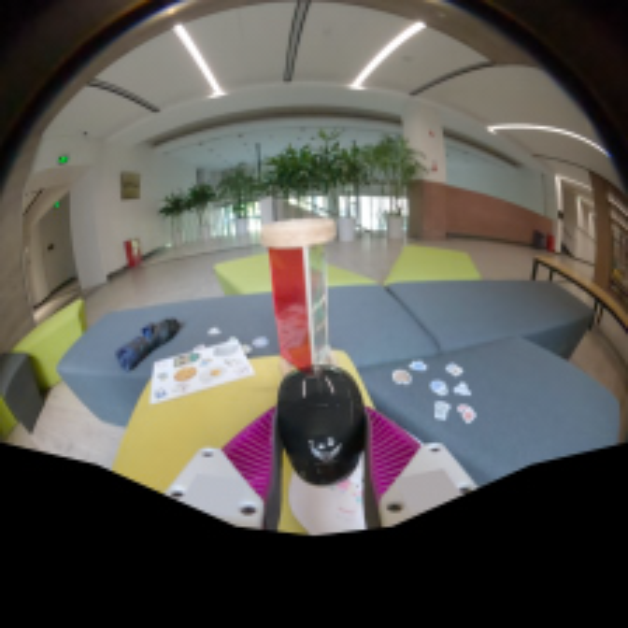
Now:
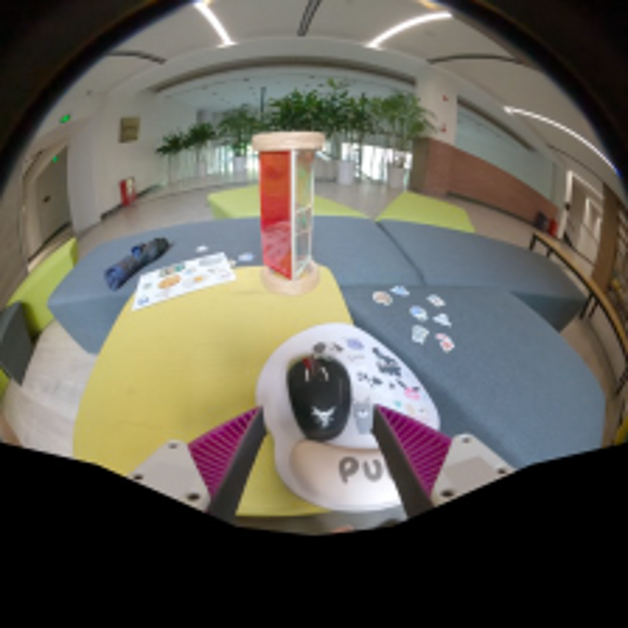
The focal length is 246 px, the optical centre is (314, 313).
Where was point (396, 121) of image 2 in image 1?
[389, 168]
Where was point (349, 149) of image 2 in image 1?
[346, 203]
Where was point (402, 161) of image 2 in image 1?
[399, 209]
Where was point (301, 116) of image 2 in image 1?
[298, 173]
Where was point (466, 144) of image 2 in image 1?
[458, 179]
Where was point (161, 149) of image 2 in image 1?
[163, 210]
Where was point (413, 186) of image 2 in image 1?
[412, 233]
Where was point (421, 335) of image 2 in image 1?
[443, 410]
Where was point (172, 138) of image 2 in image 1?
[174, 199]
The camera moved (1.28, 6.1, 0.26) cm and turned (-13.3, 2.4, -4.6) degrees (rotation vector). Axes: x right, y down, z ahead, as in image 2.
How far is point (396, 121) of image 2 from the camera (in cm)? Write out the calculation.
Match in image 1: (389, 168)
Lens distortion: too large to triangulate
Depth ≈ 308.1 cm
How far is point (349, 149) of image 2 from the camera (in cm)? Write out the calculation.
Match in image 1: (346, 203)
Lens distortion: too large to triangulate
Depth ≈ 394.9 cm
